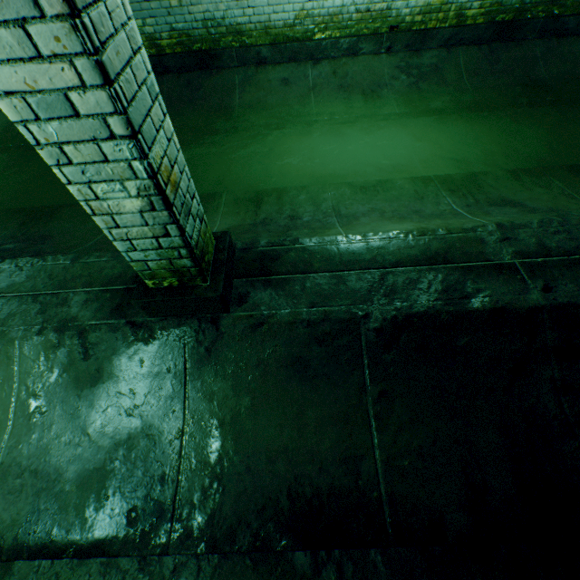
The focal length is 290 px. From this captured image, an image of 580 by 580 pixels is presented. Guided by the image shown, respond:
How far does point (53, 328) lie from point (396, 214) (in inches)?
125

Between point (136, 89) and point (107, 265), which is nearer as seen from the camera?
point (136, 89)

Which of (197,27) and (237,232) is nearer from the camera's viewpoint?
(237,232)

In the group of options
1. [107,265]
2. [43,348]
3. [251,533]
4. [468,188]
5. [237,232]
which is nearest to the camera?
[251,533]

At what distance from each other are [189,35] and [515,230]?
5.62m

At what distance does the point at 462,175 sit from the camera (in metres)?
3.45

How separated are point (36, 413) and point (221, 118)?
179 inches

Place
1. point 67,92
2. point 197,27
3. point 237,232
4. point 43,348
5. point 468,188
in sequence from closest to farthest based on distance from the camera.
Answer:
1. point 67,92
2. point 43,348
3. point 237,232
4. point 468,188
5. point 197,27

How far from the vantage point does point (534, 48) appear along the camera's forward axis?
15.7 feet

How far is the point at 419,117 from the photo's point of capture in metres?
4.53

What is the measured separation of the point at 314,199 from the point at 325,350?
196 centimetres

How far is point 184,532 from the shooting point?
170 cm

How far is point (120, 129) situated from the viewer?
3.77 ft

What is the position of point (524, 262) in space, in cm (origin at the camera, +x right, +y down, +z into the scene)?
(180, -21, 222)

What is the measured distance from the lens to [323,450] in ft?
6.11

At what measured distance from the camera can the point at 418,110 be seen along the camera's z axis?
4.45 m

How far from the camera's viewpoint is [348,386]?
199 cm

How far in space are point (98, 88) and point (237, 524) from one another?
2229 mm

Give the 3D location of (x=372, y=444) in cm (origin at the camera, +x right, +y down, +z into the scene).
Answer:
(53, 99, 186)

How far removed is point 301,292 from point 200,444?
1245mm

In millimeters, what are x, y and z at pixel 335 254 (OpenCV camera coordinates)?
(379, -296, 2398)

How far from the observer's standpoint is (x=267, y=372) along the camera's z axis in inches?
80.2

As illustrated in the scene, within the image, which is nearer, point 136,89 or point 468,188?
point 136,89
